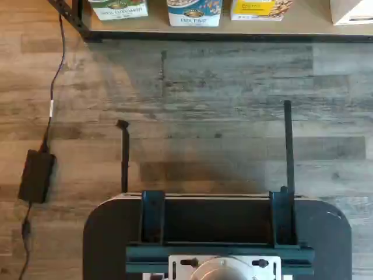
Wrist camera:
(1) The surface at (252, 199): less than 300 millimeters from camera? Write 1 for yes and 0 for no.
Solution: 0
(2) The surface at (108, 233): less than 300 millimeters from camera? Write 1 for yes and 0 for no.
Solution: 0
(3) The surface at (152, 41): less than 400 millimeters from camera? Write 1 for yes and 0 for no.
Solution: 0
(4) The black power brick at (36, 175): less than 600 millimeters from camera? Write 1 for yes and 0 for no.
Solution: 0
